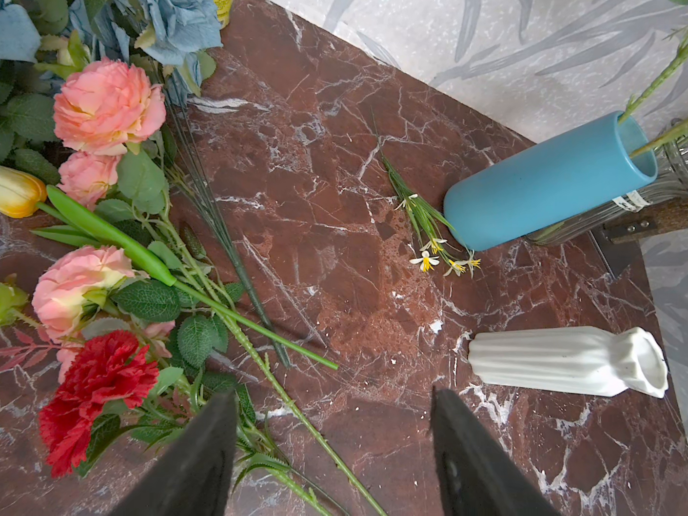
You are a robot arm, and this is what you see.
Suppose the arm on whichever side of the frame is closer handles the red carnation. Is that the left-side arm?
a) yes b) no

a)

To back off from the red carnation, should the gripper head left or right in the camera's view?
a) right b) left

a)

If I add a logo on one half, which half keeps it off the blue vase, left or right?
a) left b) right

a)

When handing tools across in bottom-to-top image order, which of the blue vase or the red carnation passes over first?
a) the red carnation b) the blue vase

a)

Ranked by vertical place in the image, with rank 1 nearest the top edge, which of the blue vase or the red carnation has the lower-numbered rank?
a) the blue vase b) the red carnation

a)

